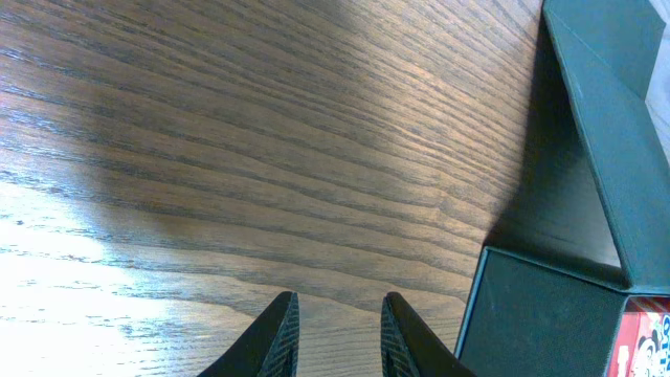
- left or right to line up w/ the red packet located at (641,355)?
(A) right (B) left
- (A) right
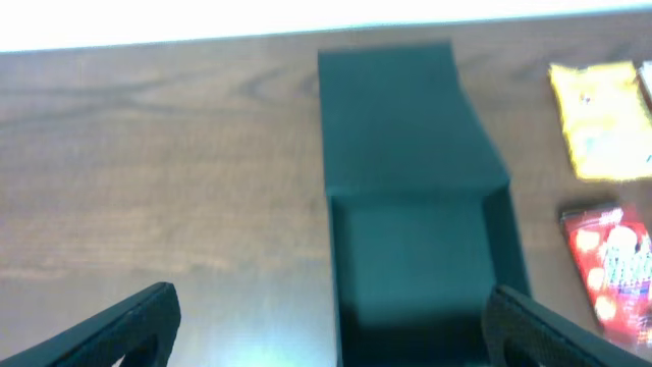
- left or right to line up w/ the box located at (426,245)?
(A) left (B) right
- (B) right
